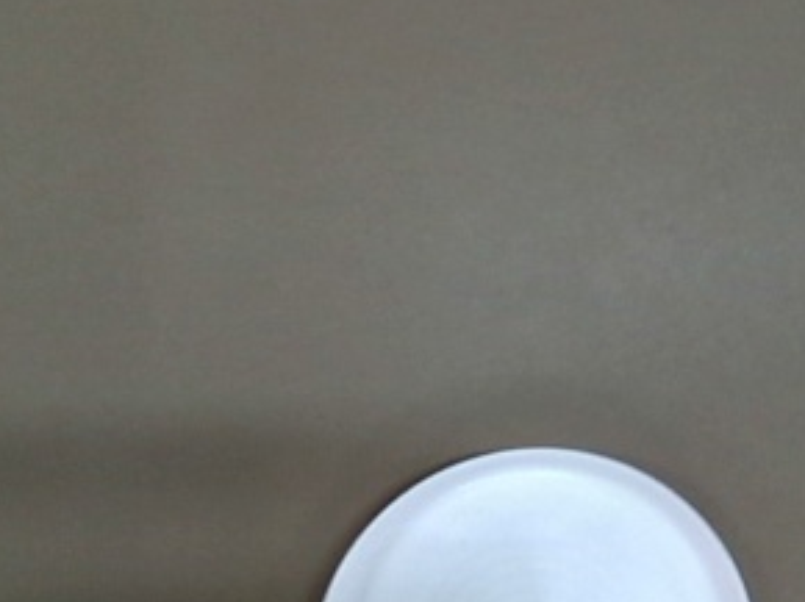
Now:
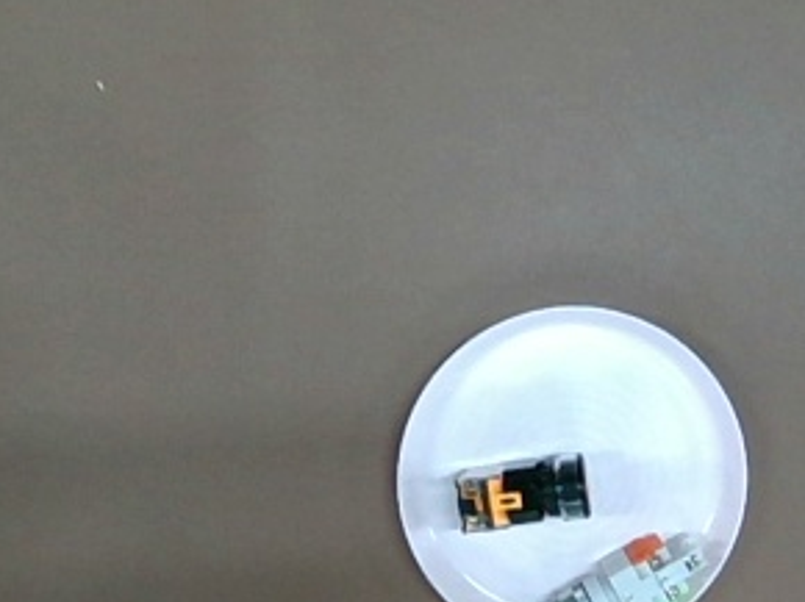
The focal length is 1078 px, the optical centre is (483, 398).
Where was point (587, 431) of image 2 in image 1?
[555, 601]
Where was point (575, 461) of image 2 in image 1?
out of view
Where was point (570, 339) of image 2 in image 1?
[538, 487]
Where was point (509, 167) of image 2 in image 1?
[467, 267]
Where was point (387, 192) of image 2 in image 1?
[311, 293]
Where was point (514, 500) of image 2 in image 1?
out of view
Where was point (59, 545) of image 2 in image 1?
out of view
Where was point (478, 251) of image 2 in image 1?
[425, 370]
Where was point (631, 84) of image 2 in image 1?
[623, 170]
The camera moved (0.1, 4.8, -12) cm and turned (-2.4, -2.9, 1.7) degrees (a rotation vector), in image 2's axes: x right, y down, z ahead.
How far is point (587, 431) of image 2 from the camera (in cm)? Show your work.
Match in image 1: (555, 601)
Lens distortion: small
Without the rotation = (555, 601) rotated by (2.4, 2.9, -1.7) degrees = (615, 552)
Disparity in y = 552 - 431 = 121 px
Pixels from centre = 552 - 398 = 154 px
Depth = (focal length * move down - pixels from centre * move ahead) / disparity = (1078 * 4.8 - 154 * (-12)) / 121 = (5174.4 - (-1848)) / 121 = 7022.4 / 121 = 58.0 cm
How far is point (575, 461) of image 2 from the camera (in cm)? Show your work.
Match in image 1: out of view, so can't triangulate
Depth: about 55.1 cm
